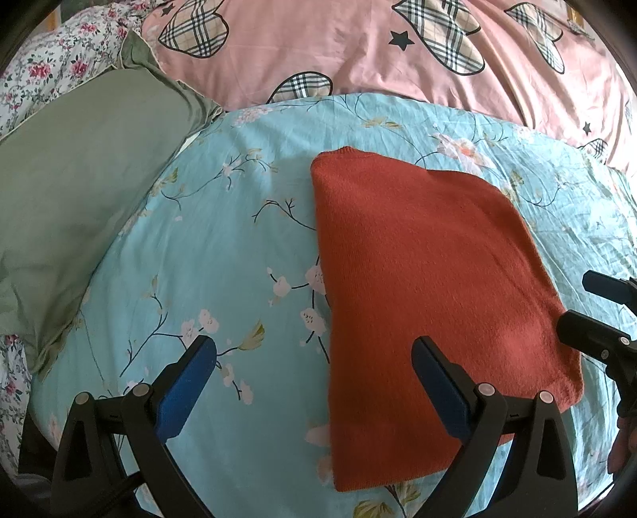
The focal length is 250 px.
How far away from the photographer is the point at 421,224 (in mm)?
204

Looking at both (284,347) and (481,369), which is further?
(284,347)

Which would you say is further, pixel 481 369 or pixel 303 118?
pixel 303 118

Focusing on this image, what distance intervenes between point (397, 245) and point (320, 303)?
8.0 centimetres

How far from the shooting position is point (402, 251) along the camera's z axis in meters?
0.18

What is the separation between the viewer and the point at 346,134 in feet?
1.12

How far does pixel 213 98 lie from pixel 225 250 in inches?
16.31

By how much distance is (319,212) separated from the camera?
22.3 centimetres

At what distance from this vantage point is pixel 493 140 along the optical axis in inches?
13.02

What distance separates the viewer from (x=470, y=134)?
338 mm

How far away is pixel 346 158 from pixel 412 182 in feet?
0.27

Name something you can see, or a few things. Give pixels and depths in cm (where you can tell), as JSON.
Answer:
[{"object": "light blue floral sheet", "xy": [223, 247], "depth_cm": 25.8}, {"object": "floral cover", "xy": [48, 72]}, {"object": "folded rust-red knit garment", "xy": [430, 287], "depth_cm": 16.6}, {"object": "green pillow", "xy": [80, 199]}]

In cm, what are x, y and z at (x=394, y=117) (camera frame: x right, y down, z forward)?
(14.5, -26.8, 36.4)

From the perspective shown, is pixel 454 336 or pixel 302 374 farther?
pixel 302 374

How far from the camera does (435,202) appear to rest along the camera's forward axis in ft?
0.74

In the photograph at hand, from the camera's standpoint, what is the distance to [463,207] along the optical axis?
0.716 feet

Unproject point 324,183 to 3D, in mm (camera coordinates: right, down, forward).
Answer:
(11, -85, 241)

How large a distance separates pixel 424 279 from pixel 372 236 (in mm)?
54
